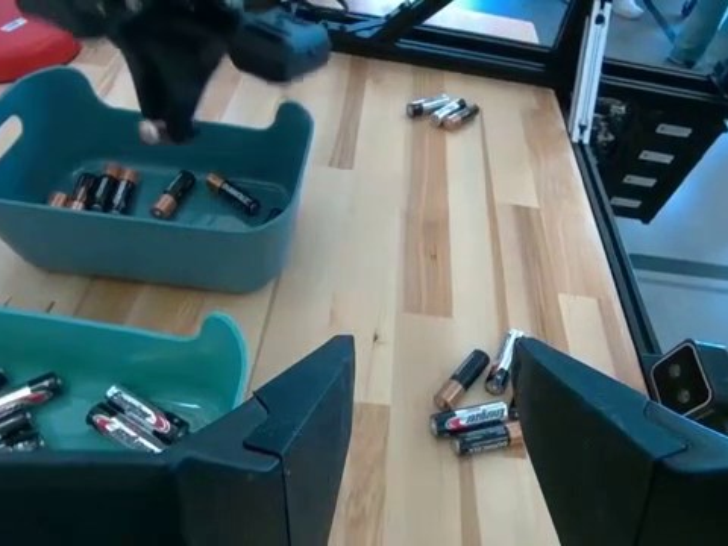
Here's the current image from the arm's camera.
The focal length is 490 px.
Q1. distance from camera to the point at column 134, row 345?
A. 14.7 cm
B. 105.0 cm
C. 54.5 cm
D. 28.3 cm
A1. D.

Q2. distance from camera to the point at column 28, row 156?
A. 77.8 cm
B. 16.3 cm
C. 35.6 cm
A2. C.

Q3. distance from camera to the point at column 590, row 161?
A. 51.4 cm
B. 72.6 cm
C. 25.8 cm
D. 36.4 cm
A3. A.

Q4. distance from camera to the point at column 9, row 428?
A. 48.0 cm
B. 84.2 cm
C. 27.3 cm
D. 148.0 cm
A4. C.

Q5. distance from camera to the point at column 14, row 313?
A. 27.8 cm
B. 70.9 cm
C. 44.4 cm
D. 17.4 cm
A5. A.

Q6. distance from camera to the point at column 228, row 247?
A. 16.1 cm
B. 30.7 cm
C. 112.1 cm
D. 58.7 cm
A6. B.

